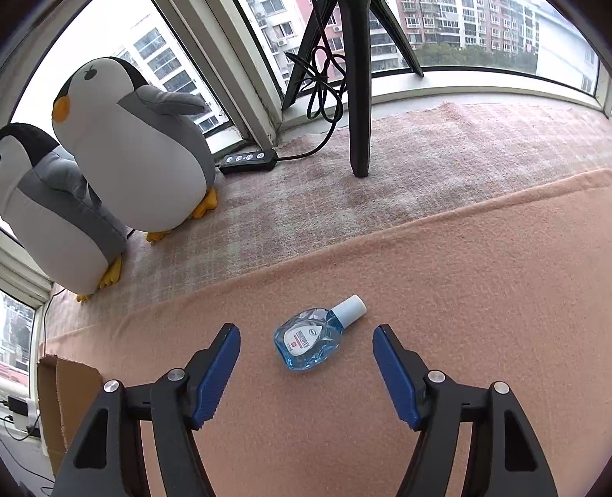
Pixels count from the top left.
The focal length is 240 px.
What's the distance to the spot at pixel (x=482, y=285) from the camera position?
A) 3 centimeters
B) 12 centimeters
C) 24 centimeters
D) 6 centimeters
B)
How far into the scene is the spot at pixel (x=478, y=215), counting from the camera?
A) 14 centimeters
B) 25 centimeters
A)
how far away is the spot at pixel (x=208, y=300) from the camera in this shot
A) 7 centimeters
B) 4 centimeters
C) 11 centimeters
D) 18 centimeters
D)
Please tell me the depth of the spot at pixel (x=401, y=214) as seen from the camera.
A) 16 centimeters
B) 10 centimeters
A)
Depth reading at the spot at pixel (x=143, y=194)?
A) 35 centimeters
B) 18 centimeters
B)
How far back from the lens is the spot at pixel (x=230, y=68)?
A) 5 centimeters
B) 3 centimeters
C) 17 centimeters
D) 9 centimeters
C)
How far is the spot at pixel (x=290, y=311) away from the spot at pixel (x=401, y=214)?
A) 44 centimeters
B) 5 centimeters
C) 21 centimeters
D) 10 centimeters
D)
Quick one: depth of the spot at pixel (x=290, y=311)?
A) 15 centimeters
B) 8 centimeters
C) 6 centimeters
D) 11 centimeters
A)
